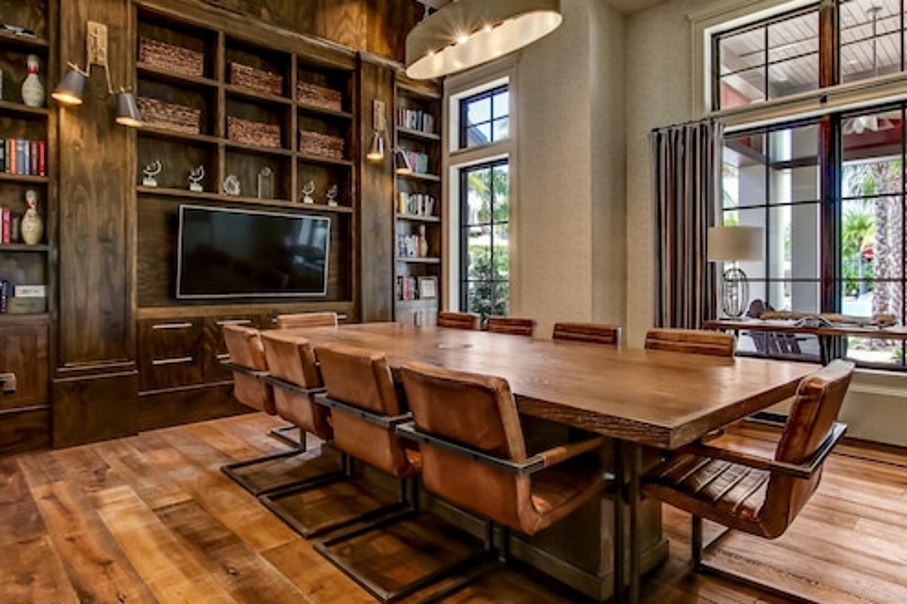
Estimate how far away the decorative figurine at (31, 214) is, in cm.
360.5
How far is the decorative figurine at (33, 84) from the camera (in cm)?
360.5
